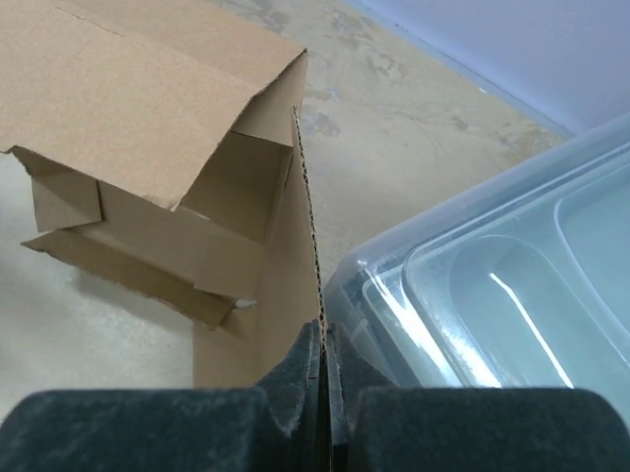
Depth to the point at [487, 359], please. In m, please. 0.214
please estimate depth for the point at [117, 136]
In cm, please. 16.5
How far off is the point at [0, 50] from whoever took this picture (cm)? 17.6
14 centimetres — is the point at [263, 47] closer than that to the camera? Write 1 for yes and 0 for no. 0
